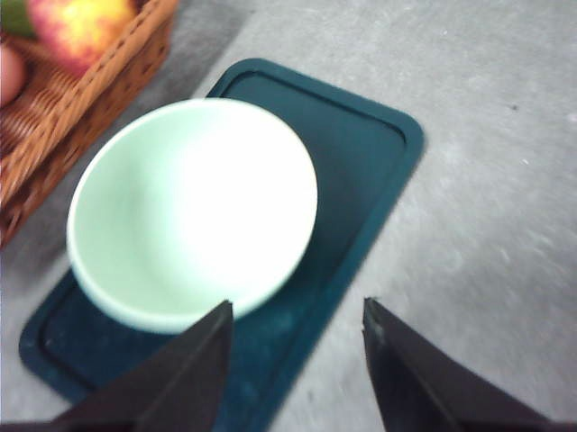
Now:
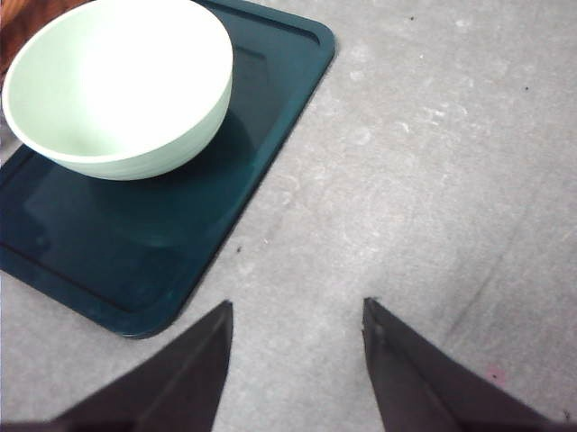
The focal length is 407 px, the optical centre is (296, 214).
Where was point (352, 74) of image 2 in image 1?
[443, 179]
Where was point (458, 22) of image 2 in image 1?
[570, 116]
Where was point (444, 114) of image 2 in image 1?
[552, 241]
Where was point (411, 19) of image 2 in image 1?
[514, 109]
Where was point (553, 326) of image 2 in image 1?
out of view
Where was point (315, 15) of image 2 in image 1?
[401, 99]
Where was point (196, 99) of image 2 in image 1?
[271, 212]
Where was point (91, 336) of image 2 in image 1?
out of view
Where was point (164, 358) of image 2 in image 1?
on the gripper
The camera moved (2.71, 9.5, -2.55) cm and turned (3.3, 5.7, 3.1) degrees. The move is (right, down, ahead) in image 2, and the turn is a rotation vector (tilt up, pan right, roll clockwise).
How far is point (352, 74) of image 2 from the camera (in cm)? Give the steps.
In image 1: (443, 179)
Lens distortion: small
With the camera's turn undone = (443, 179) rotated by (-3.3, -5.7, -3.1) degrees = (397, 197)
Shift in y = 197 - 74 = 123 px
Pixels from centre = 197 - 214 = -17 px
Depth = (focal length * move down - pixels from centre * move ahead) / shift = (407 * 9.5 - (-17) * (-2.55)) / 123 = (3866.5 - 43.35) / 123 = 3823.15 / 123 = 31.1 cm
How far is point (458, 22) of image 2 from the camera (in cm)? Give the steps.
In image 1: (570, 116)
Lens distortion: small
With the camera's turn undone = (570, 116) rotated by (-3.3, -5.7, -3.1) degrees = (507, 133)
Shift in y = 133 - 22 = 111 px
Pixels from centre = 133 - 214 = -81 px
Depth = (focal length * move down - pixels from centre * move ahead) / shift = (407 * 9.5 - (-81) * (-2.55)) / 111 = (3866.5 - 206.55) / 111 = 3659.95 / 111 = 33.0 cm
